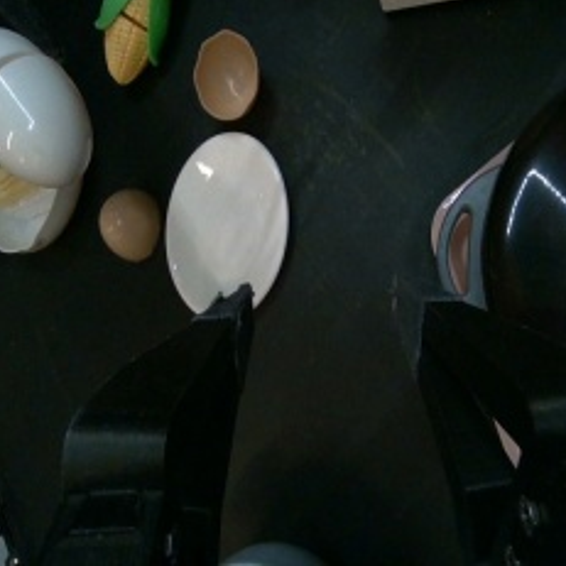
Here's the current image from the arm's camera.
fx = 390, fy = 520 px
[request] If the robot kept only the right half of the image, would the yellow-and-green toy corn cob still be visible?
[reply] no
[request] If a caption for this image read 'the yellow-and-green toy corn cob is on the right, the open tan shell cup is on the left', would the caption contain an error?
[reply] yes
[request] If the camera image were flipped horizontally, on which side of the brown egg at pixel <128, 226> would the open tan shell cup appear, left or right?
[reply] left
